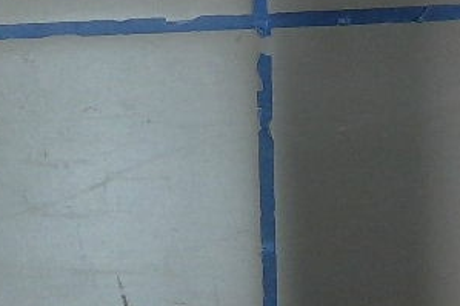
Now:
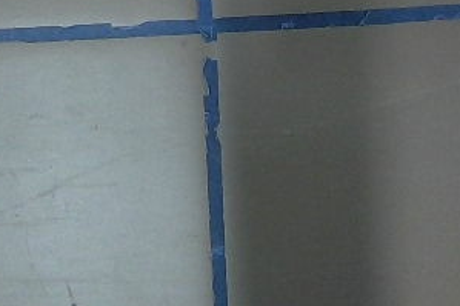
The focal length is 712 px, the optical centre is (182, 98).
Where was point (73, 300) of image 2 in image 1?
[122, 292]
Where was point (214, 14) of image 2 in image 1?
[269, 9]
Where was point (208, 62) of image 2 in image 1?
[262, 57]
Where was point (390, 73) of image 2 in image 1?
[448, 70]
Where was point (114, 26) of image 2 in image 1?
[169, 21]
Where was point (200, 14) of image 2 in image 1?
[255, 9]
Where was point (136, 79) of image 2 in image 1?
[189, 73]
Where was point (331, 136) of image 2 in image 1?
[386, 134]
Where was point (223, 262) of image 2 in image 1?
[274, 258]
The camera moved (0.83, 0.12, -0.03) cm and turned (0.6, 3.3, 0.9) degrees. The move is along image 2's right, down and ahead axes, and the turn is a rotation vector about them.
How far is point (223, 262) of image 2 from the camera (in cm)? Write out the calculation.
Match in image 1: (274, 258)
Lens distortion: small
Corrected for the turn = (274, 258) rotated by (-0.6, -3.3, -0.9) degrees = (235, 264)
Disparity in x = 235 − 223 = 12 px
Pixels from centre = 235 − 182 = 53 px
Depth = (focal length × move right − pixels from centre × move ahead) / disparity = (712 × 0.83 − 53 × (-0.03)) / 12 = (590.96 − (-1.59)) / 12 = 592.55 / 12 = 49.4 cm
